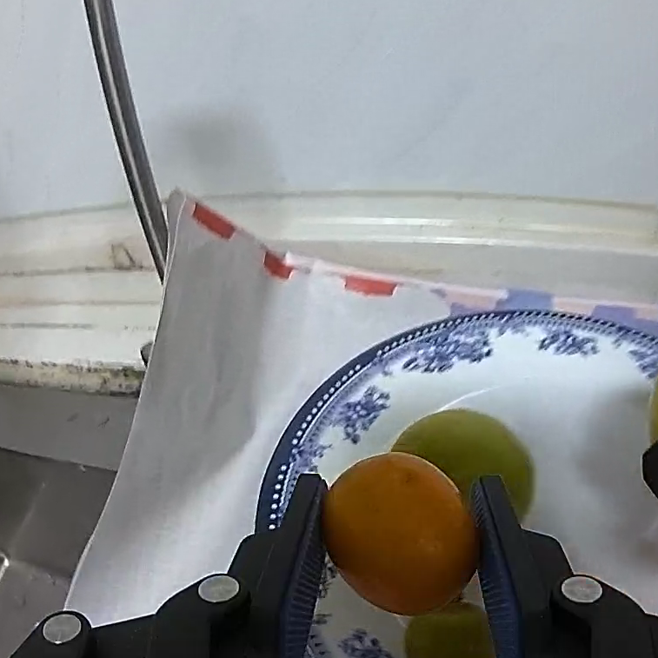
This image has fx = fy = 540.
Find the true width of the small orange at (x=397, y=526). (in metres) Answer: 0.030 m
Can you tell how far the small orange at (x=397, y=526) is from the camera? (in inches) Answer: 3.9 in
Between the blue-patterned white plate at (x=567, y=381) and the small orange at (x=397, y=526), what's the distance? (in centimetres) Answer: 16.3 cm
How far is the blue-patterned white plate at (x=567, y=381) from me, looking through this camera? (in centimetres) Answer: 24.1 cm
